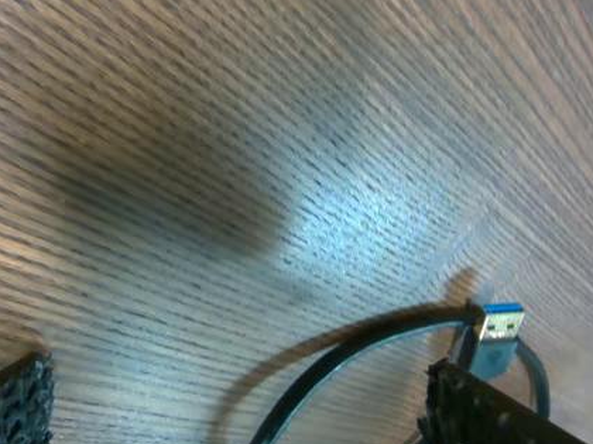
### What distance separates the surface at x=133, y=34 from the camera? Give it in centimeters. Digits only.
7.1

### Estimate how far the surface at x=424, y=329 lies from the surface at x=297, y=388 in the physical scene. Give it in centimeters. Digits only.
4.5

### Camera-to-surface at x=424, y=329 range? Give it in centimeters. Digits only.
15.1

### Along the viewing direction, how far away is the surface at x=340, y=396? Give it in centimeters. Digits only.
15.2

